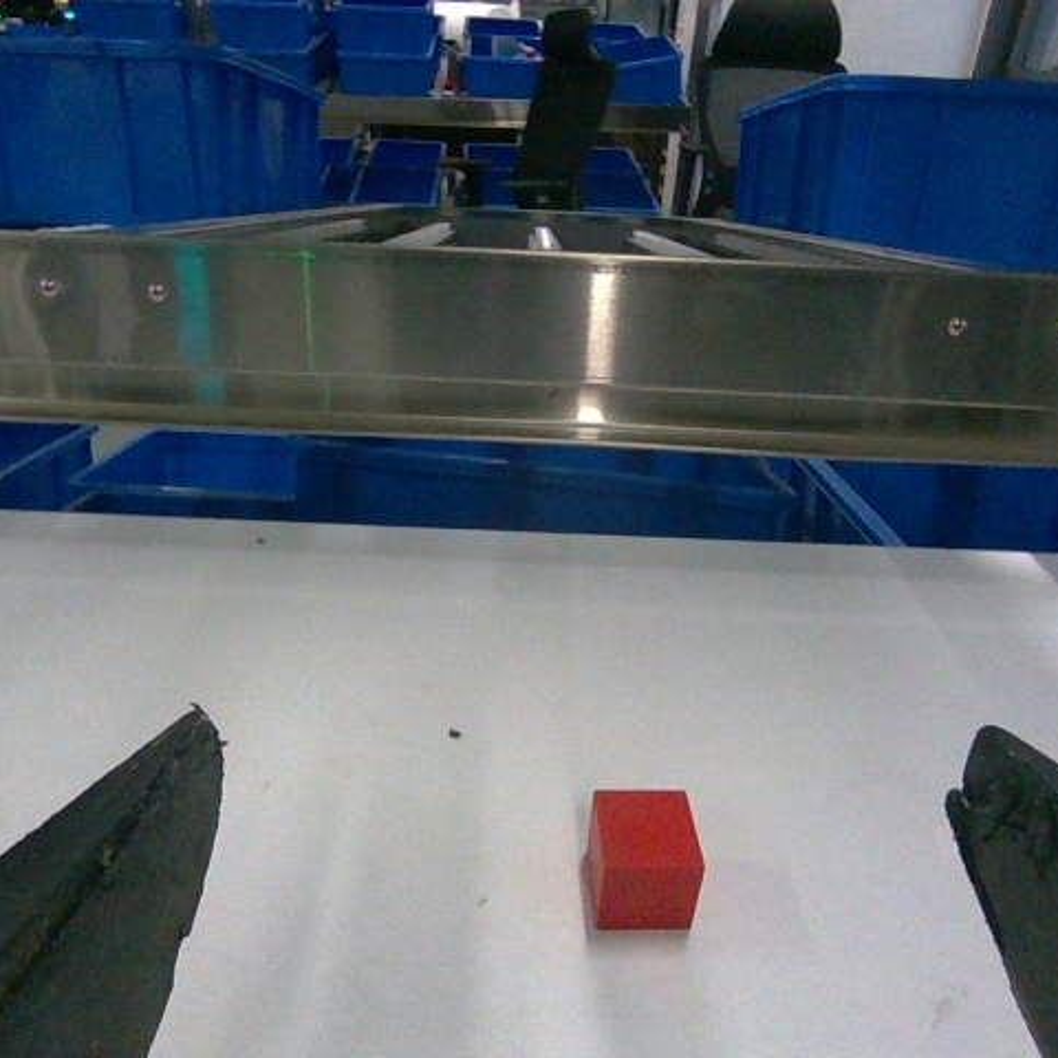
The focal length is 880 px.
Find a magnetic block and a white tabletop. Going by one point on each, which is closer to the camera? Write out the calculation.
Magnetic block: pixel (644, 856), depth ≈ 30.3 cm
White tabletop: pixel (340, 664), depth ≈ 44.1 cm
Comparison: 30.3 < 44.1
Closer: magnetic block
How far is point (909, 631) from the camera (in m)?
0.488
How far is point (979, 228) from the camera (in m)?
0.916
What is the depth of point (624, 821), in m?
0.315
